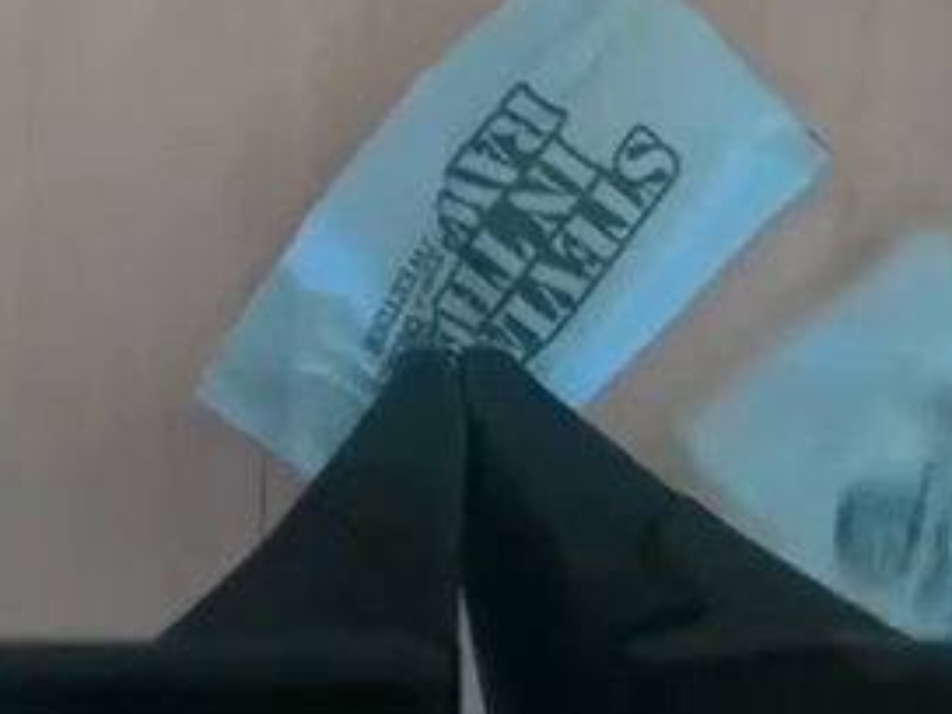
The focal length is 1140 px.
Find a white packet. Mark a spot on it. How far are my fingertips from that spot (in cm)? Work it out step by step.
Where the fingertips would meet: at (435, 439), depth ≈ 10.9 cm
White packet: at (589, 155), depth ≈ 9.7 cm
Ahead = object depth - fingertip depth = 9.7 - 10.9 = -1.2 cm
Right of the fingertips ≈ 1.2 cm
Down from the fingertips ≈ -2.6 cm
Total distance = sqrt(ahead^2 + right^2 + down^2) = sqrt((-1.2)^2 + 1.2^2 + (-2.6)^2) = 3.1 cm
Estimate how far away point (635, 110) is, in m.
0.10
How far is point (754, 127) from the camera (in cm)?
9.6
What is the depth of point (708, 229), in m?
0.10
